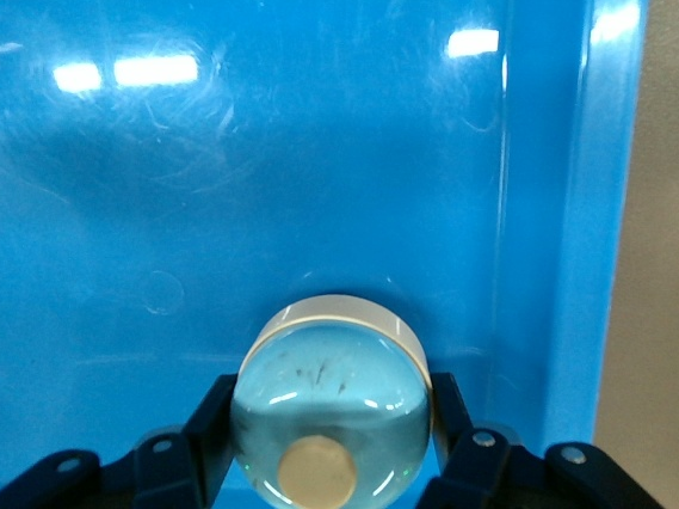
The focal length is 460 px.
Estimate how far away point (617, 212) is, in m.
0.115
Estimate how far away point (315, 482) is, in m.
0.115
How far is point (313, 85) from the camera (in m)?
0.140
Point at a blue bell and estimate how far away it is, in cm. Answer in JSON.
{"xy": [331, 406], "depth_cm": 12.0}
